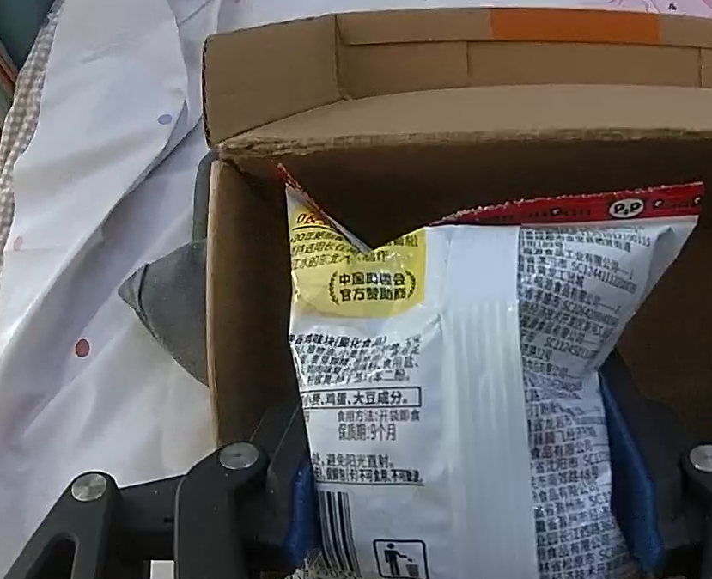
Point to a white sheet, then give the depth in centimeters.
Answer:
[124,186], 31.4 centimeters

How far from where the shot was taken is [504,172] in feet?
0.409

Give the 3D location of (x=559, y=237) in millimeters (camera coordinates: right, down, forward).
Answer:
(35, -9, 86)

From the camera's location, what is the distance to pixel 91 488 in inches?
3.03

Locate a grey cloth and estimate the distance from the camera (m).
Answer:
(171,307), 0.240 m

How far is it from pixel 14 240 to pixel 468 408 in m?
0.349

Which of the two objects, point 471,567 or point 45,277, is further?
point 45,277

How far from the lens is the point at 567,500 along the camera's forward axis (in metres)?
0.076

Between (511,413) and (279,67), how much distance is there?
5.19 inches

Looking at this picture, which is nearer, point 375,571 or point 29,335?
point 375,571

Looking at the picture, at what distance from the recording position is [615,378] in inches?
3.55

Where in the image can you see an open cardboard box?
(553,83)

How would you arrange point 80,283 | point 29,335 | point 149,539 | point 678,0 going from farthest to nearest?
point 678,0 → point 80,283 → point 29,335 → point 149,539

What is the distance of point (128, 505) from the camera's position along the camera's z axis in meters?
0.081

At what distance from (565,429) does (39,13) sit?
0.466m

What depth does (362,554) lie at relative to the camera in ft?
0.271

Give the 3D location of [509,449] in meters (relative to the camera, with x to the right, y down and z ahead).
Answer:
(0.023, 0.025, 0.077)

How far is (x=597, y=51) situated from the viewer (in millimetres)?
245

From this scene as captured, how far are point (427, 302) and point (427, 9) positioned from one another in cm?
22.6

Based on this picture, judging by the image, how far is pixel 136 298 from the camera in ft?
0.818
